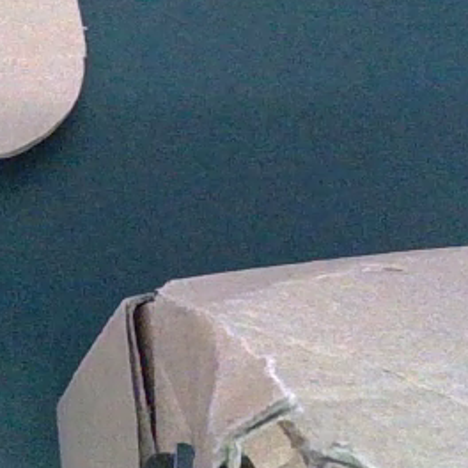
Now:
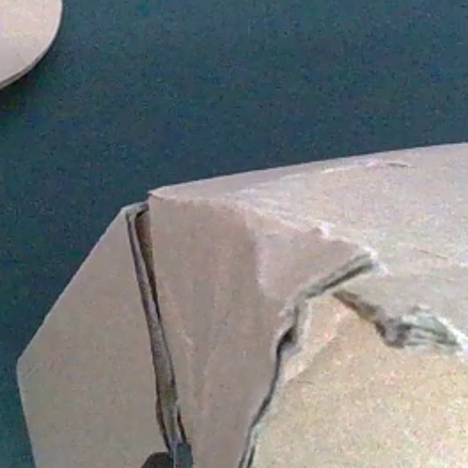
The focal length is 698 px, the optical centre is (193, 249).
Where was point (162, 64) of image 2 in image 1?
[181, 128]
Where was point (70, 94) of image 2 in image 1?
[89, 159]
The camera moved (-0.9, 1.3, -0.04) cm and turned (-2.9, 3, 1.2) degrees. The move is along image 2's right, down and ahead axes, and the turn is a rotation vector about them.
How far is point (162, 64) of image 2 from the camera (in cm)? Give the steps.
In image 1: (181, 128)
Lens distortion: small
Without the rotation = (181, 128) rotated by (2.9, -3, -1.2) degrees = (141, 92)
Parallax in y = 92 - 64 = 28 px
Pixels from centre = 92 - 249 = -157 px
Depth = (focal length · move down - pixels from centre · move ahead) / parallax = (698 · 1.3 - (-157) · (-0.04)) / 28 = (907.4 - 6.28) / 28 = 901.12 / 28 = 32.2 cm
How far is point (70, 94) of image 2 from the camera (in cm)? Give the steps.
In image 1: (89, 159)
Lens distortion: small
Without the rotation = (89, 159) rotated by (2.9, -3, -1.2) degrees = (48, 124)
Parallax in y = 124 - 94 = 30 px
Pixels from centre = 124 - 249 = -125 px
Depth = (focal length · move down - pixels from centre · move ahead) / parallax = (698 · 1.3 - (-125) · (-0.04)) / 30 = (907.4 - 5) / 30 = 902.4 / 30 = 30.1 cm
